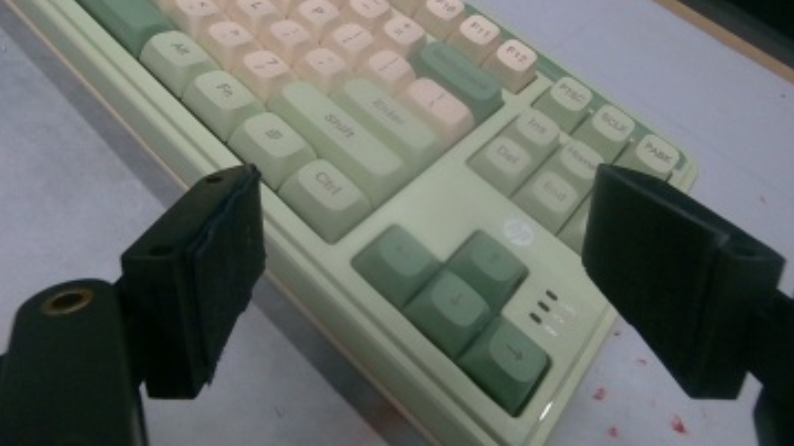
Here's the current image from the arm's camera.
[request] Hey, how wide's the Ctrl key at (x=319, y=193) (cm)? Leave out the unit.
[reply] 2.2
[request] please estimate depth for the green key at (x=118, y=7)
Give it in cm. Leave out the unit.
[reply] 16.4
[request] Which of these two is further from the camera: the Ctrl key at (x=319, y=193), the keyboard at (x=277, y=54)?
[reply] keyboard
